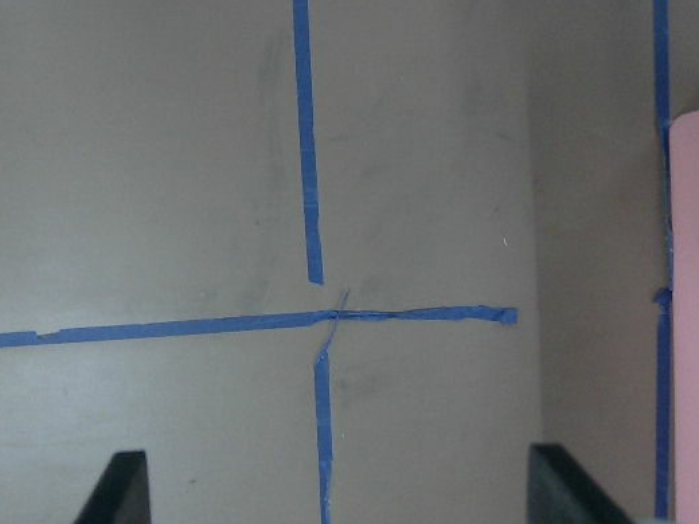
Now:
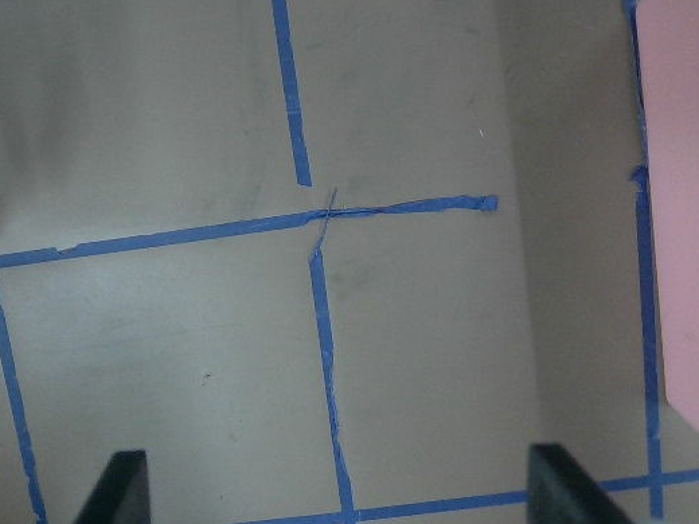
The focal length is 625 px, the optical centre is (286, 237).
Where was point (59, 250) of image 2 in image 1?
[39, 334]
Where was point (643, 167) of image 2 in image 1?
[667, 289]
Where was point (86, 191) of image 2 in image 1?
[76, 272]
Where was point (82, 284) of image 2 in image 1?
[62, 373]
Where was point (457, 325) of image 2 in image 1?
[466, 442]
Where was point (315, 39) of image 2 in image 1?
[339, 131]
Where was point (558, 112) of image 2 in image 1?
[585, 226]
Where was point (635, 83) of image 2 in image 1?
[663, 204]
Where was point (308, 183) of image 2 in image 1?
[320, 281]
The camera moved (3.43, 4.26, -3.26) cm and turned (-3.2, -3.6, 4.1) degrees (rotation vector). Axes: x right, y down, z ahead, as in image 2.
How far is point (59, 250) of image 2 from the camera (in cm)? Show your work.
Same point in image 1: (39, 334)
Lens distortion: small
Without the rotation = (39, 334) rotated by (3.2, 3.6, -4.1) degrees = (91, 312)
Disparity in y = 312 - 250 = 62 px
Pixels from centre = 312 - 237 = 75 px
Depth = (focal length * move down - pixels from centre * move ahead) / disparity = (625 * 4.26 - 75 * (-3.26)) / 62 = (2662.5 - (-244.5)) / 62 = 2907 / 62 = 46.9 cm
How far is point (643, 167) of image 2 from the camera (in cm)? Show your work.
Same point in image 1: (667, 289)
Lens distortion: small
Without the rotation = (667, 289) rotated by (3.2, 3.6, -4.1) degrees = (724, 226)
Disparity in x = 724 - 643 = 81 px
Pixels from centre = 724 - 286 = 438 px
Depth = (focal length * move right - pixels from centre * move ahead) / disparity = (625 * 3.43 - 438 * (-3.26)) / 81 = (2143.75 - (-1427.88)) / 81 = 3571.63 / 81 = 44.1 cm
